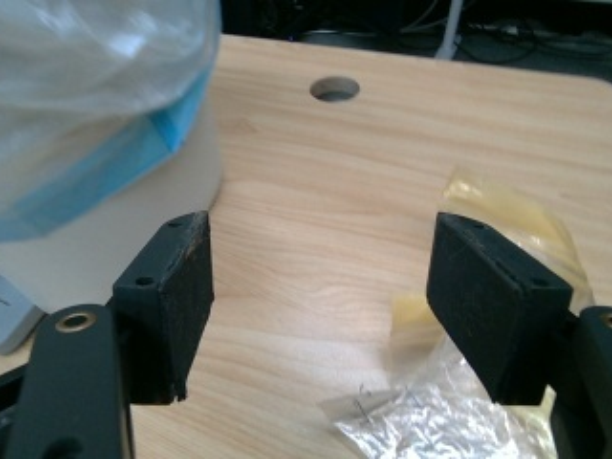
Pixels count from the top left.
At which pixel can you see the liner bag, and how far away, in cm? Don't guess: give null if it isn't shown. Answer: (x=25, y=106), 14.9 centimeters
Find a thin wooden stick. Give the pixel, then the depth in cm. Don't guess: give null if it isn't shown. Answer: null
